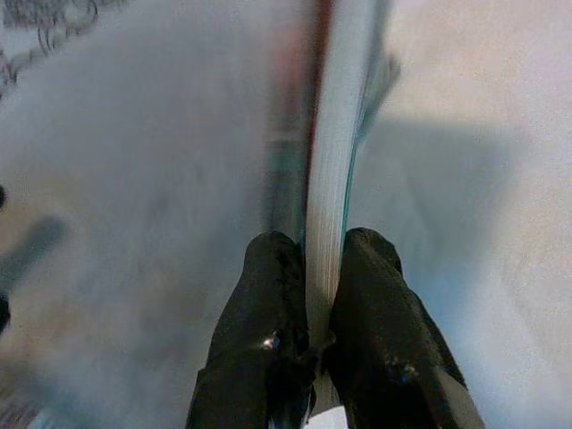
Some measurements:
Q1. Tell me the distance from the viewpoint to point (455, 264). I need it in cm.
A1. about 23.2 cm

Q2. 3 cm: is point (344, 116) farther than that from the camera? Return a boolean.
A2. true

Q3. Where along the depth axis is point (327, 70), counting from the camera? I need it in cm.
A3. about 7.7 cm

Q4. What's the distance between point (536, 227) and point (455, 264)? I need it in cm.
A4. about 5.3 cm

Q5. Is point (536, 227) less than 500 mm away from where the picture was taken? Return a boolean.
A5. true

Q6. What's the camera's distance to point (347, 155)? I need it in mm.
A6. about 77 mm

